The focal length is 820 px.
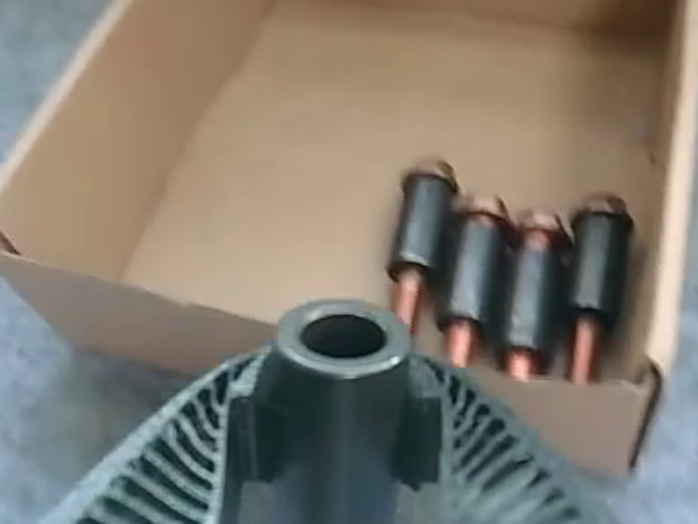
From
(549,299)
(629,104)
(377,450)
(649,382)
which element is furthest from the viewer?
(629,104)

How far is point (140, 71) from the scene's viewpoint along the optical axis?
0.30 m

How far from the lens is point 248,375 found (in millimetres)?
120

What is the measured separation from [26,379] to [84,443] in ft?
0.12

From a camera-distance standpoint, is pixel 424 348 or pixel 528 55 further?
pixel 528 55

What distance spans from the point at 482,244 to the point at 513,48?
0.396ft

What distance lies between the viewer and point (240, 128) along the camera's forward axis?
1.120 feet

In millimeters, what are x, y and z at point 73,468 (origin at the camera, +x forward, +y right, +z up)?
(267, -84, -63)

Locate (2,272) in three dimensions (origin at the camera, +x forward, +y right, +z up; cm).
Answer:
(25.0, -9.9, -0.3)

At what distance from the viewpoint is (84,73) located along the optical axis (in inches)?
10.69

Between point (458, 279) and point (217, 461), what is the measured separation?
16.3 centimetres

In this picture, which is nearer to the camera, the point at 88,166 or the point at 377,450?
the point at 377,450

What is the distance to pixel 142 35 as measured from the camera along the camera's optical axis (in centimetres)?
29.6

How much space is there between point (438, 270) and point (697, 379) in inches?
3.42

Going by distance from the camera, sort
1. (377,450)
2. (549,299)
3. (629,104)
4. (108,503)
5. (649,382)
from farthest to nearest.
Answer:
(629,104)
(549,299)
(649,382)
(377,450)
(108,503)

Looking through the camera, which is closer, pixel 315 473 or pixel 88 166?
pixel 315 473

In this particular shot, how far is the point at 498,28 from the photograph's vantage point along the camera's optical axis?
350 mm

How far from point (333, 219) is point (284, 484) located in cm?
18.9

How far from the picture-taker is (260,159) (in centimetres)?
32.9

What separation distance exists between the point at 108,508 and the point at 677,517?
0.584 feet

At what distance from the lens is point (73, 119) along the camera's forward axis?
0.27 metres

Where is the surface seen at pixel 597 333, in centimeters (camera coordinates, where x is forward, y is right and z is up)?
(24.2, 7.5, -2.2)

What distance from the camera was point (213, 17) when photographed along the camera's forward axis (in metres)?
0.34
